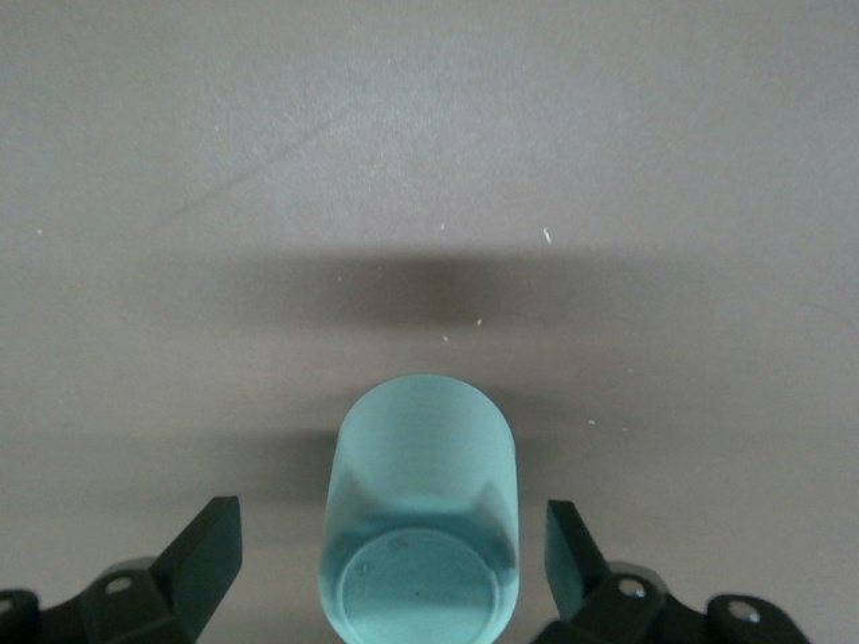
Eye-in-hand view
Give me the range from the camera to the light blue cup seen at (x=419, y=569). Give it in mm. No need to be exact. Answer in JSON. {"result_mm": 135}
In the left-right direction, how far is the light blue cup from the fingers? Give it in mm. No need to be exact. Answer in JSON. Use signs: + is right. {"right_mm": 7}
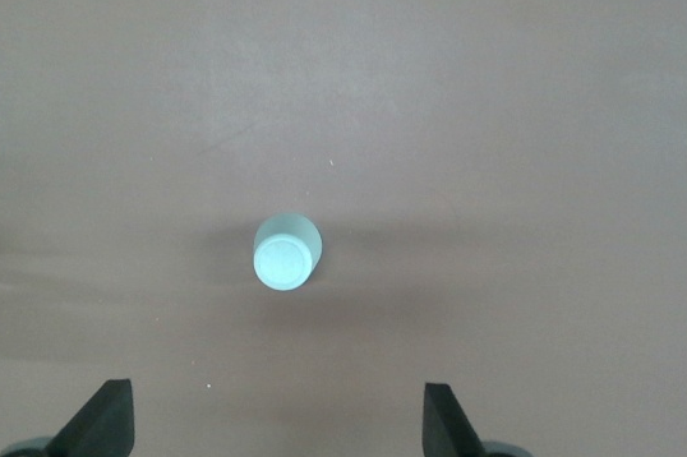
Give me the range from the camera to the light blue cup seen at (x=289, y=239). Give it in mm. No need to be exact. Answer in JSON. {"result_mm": 475}
